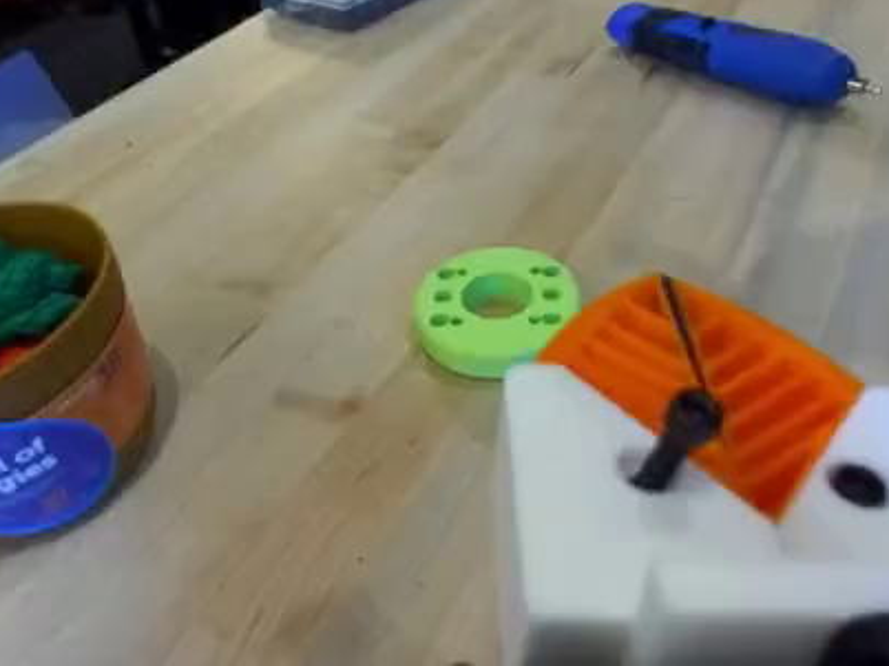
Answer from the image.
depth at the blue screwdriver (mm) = 602
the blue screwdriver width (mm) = 45
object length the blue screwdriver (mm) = 212
